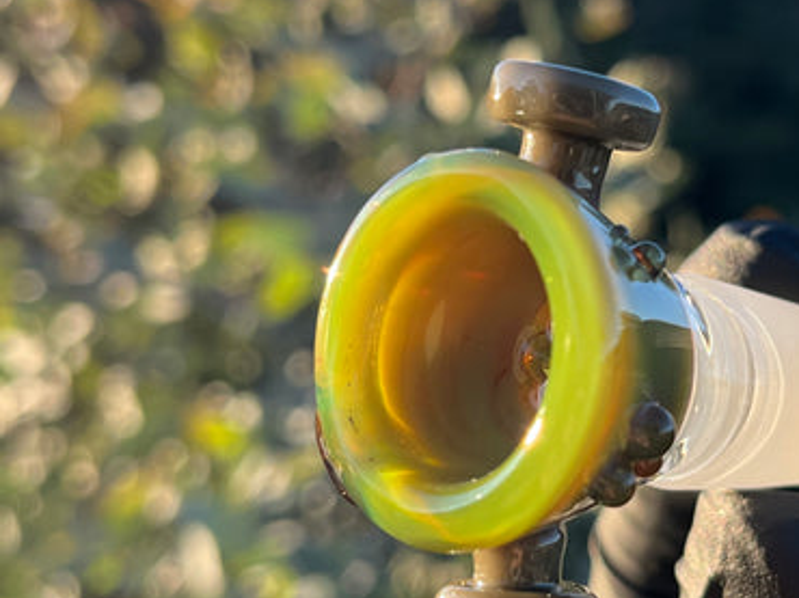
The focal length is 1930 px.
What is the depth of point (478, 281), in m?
0.169
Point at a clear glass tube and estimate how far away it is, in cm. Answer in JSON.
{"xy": [780, 396], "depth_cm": 18.3}
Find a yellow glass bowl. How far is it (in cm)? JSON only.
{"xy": [471, 352], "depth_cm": 17.0}
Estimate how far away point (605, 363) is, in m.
0.154
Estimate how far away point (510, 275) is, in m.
0.170
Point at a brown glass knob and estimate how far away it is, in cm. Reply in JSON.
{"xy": [573, 119], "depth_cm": 17.2}
